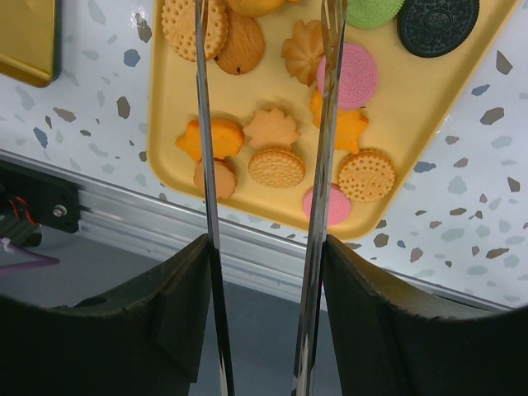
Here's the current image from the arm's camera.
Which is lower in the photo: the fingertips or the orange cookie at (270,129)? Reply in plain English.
In the photo, the fingertips appear lower than the orange cookie at (270,129).
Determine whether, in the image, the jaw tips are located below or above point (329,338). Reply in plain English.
The jaw tips appear above point (329,338) in the image.
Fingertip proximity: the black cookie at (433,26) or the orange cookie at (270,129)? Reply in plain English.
Given the black cookie at (433,26) and the orange cookie at (270,129), the closer one to the gripper is the orange cookie.
